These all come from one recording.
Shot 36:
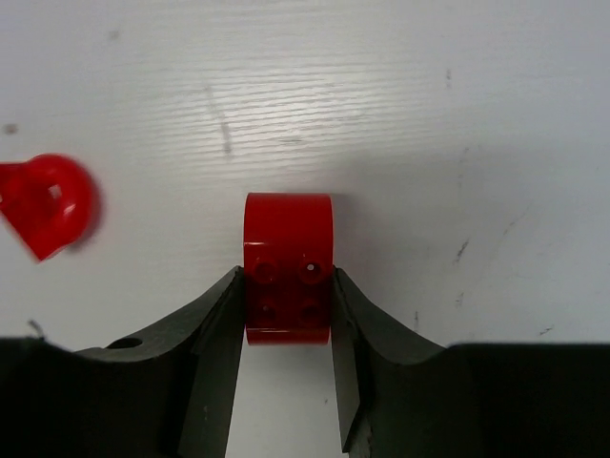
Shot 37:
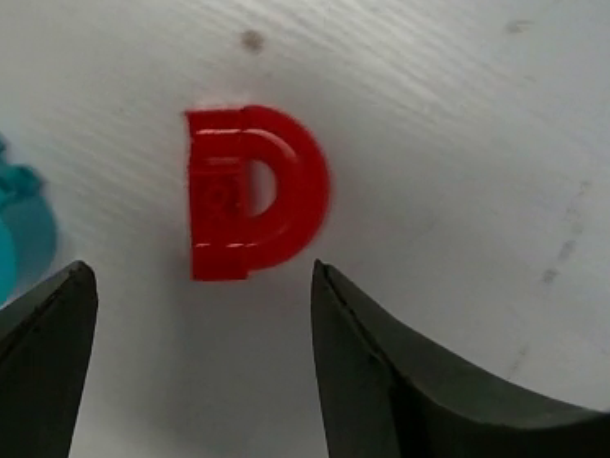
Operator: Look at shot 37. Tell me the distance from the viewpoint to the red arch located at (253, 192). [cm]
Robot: 19.2 cm.
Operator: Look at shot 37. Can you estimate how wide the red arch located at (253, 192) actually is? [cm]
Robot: 4.2 cm.
